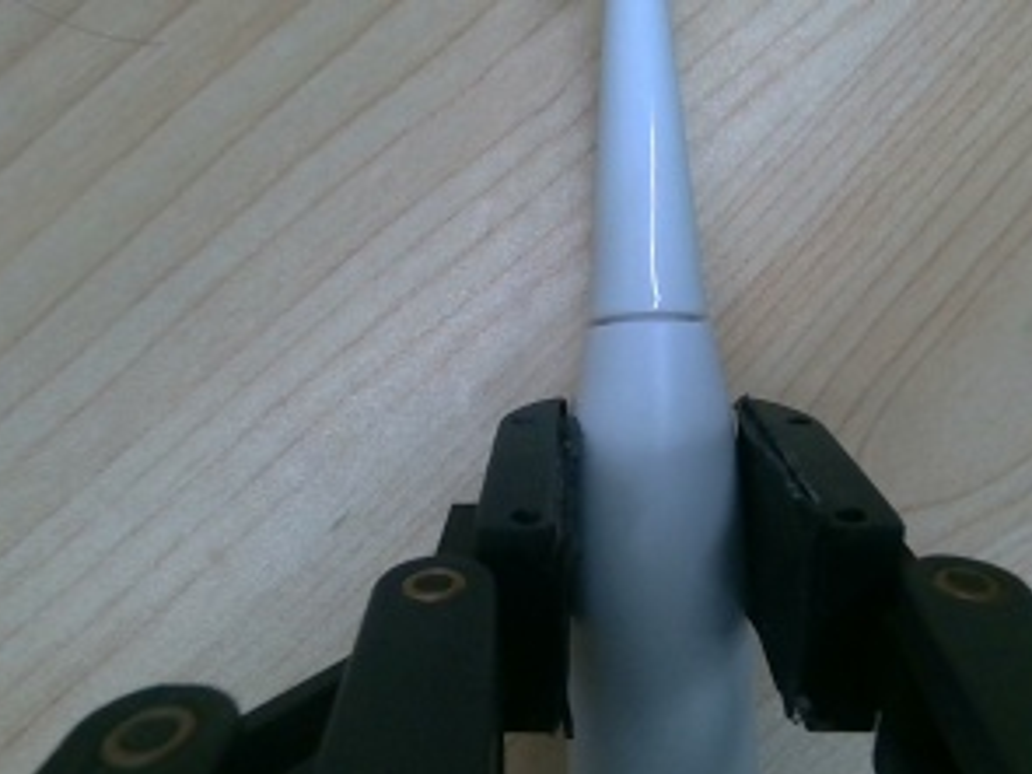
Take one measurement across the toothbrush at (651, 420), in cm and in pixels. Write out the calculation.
Real size ≈ 1.8 cm
Endpoints: (582, 420), (729, 420)
Apparent size = 729 - 582 = 147 px
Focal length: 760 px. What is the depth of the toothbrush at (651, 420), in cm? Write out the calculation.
Distance = focal length × real size / apparent size = 760 × 1.8 / 147 = 9.3 cm
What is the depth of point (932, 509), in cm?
11.5
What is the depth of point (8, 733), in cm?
11.2
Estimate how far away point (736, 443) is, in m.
0.093
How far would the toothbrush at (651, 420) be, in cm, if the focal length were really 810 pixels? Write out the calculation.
Distance = focal length × real size / apparent size = 810 × 1.8 / 147 = 9.9 cm
